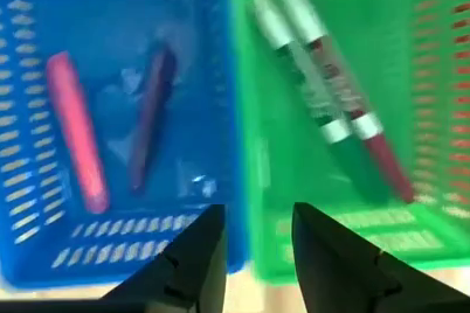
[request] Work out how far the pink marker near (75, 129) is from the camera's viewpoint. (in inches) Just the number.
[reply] 8.1
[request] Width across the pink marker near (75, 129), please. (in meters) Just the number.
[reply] 0.016
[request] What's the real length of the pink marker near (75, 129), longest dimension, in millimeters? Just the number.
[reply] 89
